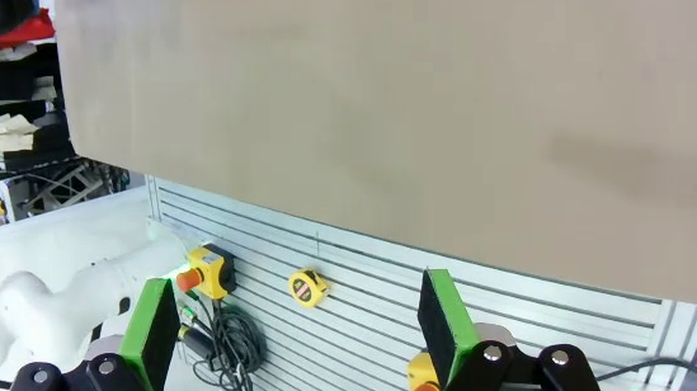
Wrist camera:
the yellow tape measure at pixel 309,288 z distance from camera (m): 0.685
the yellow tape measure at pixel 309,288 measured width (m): 0.059
